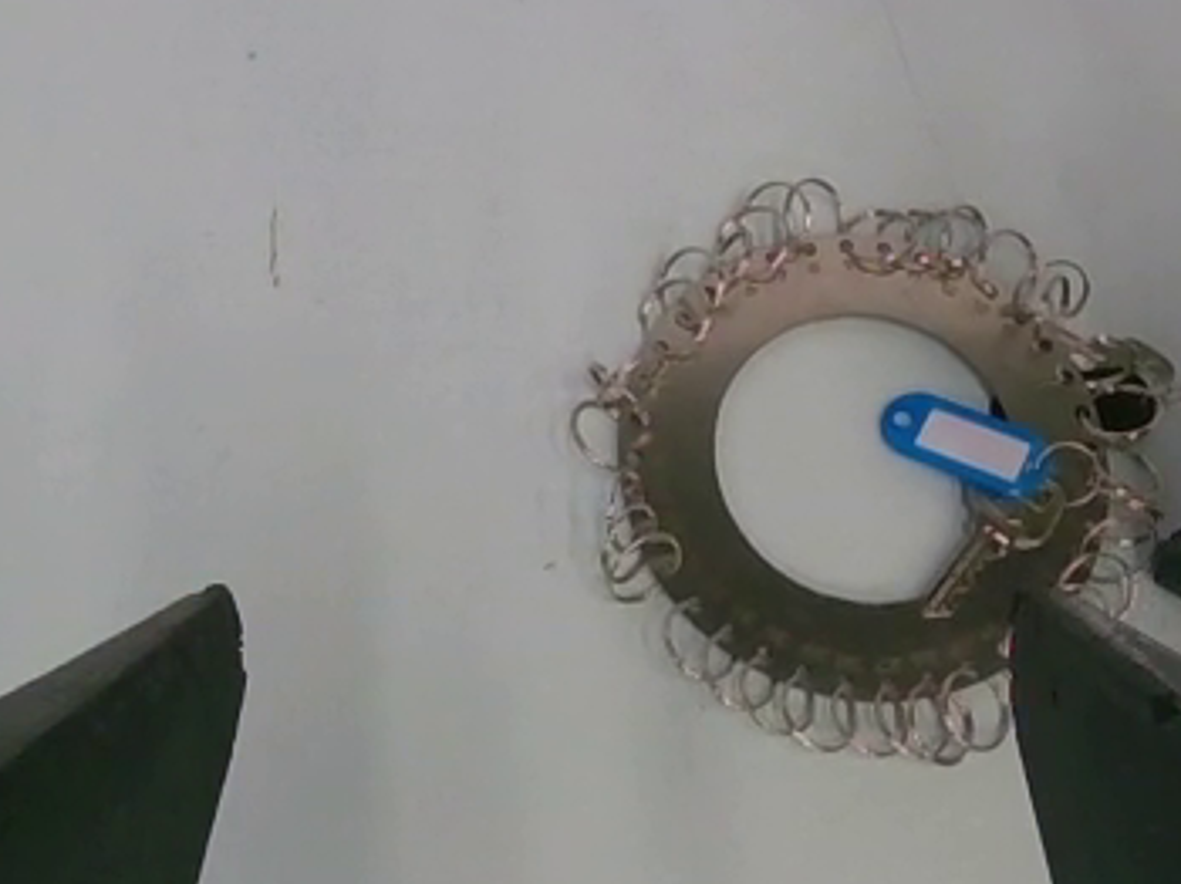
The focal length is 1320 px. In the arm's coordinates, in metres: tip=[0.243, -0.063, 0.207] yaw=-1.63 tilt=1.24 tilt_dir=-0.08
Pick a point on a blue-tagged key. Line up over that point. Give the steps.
Blue-tagged key: at (966, 443)
Going straight down, the gripper lands at: (571, 818)
Error right in the image: about 0.111 m
Error up in the image: about 0.103 m
Image right, in the arm's axes = (cos(yaw), sin(yaw)) = (cos(-1.63), sin(-1.63)) = (-0.059, -0.998)
Image up, in the arm's axes = (-sin(yaw), cos(yaw)) = (0.998, -0.059)
Move = error right * image right + error up * image up = 0.111 * (-0.059, -0.998) + 0.103 * (0.998, -0.059) = (0.096, -0.117) m
Goal = tip + move = (0.243, -0.063) + (0.096, -0.117) = (0.339, -0.180) m
Length of the move = sqrt(0.096^2 + (-0.117)^2) = 0.151 m
Already lined up (within 0.02 m)? 0.151 >= 0.02, so no
